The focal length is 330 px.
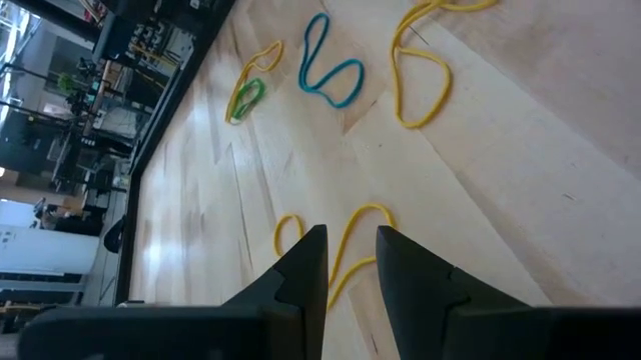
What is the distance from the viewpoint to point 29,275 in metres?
3.85

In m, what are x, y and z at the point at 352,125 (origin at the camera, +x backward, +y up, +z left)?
(-0.221, 0.039, -0.019)

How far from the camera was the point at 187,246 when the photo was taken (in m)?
0.39

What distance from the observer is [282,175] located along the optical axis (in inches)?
10.67

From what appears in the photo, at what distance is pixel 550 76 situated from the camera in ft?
0.44

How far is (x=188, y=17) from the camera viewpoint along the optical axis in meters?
0.54

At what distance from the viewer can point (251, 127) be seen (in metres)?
0.34

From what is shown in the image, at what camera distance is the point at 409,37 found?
0.662 ft

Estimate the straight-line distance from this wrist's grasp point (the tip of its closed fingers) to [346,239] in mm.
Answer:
89

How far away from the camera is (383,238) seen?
96 millimetres

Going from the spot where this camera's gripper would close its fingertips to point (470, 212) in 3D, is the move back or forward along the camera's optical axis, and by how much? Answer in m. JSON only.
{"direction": "forward", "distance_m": 0.034}

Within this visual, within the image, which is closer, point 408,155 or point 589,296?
point 589,296

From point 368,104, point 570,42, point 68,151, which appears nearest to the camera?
point 570,42

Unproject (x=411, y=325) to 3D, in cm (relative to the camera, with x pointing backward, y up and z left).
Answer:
(-7.6, -3.4, -2.1)

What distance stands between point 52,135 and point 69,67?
2.606ft

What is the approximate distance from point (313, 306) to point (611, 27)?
14.9 centimetres

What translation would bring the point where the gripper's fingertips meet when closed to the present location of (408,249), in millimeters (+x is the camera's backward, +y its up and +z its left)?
(24, 2, -12)

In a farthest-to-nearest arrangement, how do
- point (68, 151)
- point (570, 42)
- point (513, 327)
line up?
point (68, 151), point (570, 42), point (513, 327)

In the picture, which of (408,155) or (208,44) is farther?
(208,44)

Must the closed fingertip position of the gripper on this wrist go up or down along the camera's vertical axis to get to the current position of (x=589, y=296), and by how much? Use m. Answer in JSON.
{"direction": "down", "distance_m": 0.019}

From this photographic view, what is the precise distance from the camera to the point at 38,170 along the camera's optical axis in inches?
134.41

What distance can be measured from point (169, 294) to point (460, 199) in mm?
376

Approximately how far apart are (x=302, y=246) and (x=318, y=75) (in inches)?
8.29

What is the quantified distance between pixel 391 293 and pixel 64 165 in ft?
15.48

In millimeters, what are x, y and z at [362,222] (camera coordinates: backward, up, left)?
(-191, -23, -23)

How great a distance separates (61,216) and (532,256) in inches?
209.24
